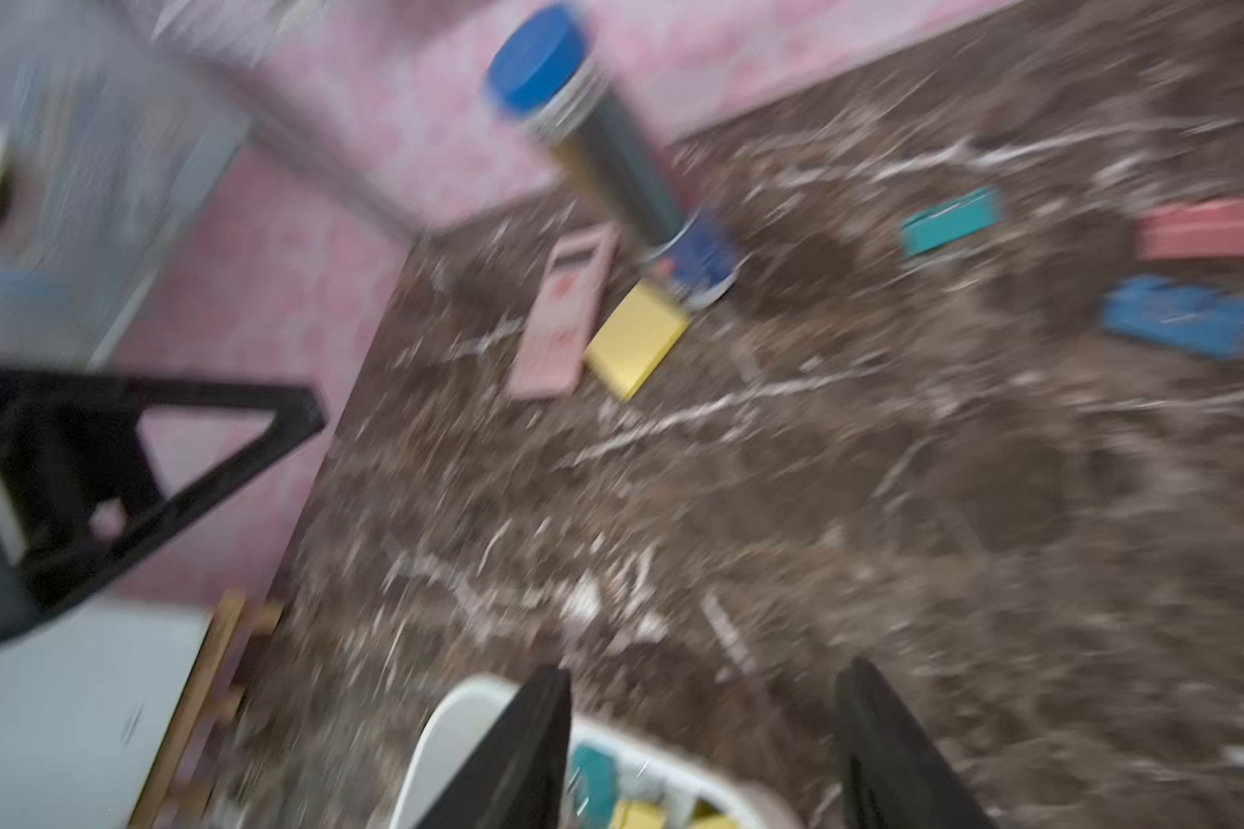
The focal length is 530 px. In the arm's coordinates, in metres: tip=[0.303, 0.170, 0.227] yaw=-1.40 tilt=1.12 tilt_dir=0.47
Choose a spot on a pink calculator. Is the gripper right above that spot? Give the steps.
Pink calculator: at (560, 320)
Going straight down, the gripper lands at: (930, 735)
Error right in the image ≈ -0.255 m
Error up in the image ≈ 0.312 m
Image right, in the arm's axes = (cos(yaw), sin(yaw)) = (cos(-1.40), sin(-1.40)) = (0.170, -0.985)
Image up, in the arm's axes = (-sin(yaw), cos(yaw)) = (0.985, 0.170)
Move = error right * image right + error up * image up = -0.255 * (0.170, -0.985) + 0.312 * (0.985, 0.170) = (0.264, 0.304) m
Target = tip + move = (0.303, 0.170) + (0.264, 0.304) = (0.567, 0.474) m
Distance to move = sqrt(0.264^2 + 0.304^2) = 0.403 m
Lined up (within 0.02 m)? 0.403 >= 0.02, so no
